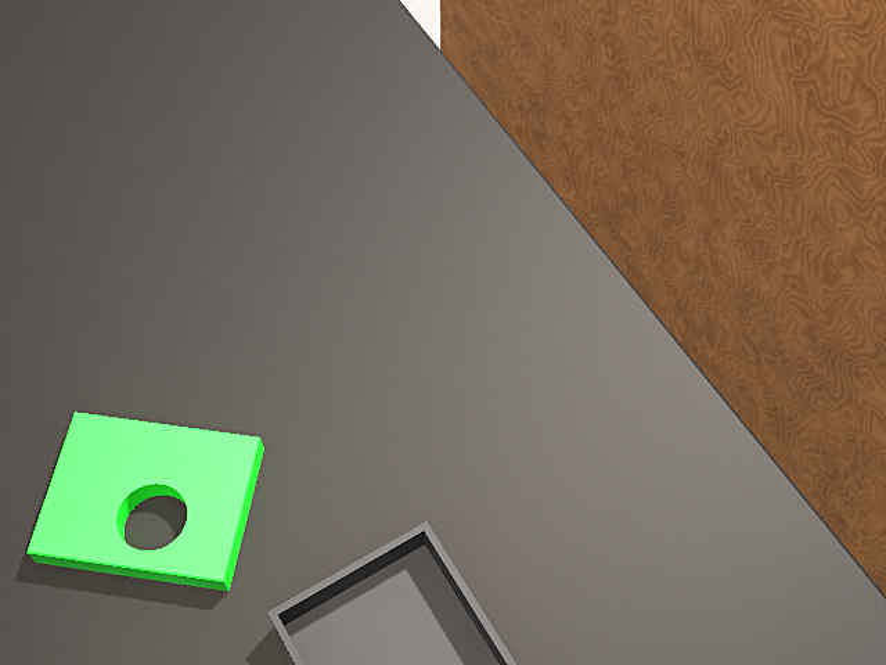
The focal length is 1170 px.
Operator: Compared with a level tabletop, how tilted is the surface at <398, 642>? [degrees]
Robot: 0
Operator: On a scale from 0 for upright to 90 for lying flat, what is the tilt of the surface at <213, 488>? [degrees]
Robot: 90
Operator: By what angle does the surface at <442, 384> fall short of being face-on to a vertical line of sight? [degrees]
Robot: 0
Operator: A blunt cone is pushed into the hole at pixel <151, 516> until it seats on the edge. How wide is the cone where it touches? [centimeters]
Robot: 2.5
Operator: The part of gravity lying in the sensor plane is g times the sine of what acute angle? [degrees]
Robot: 30
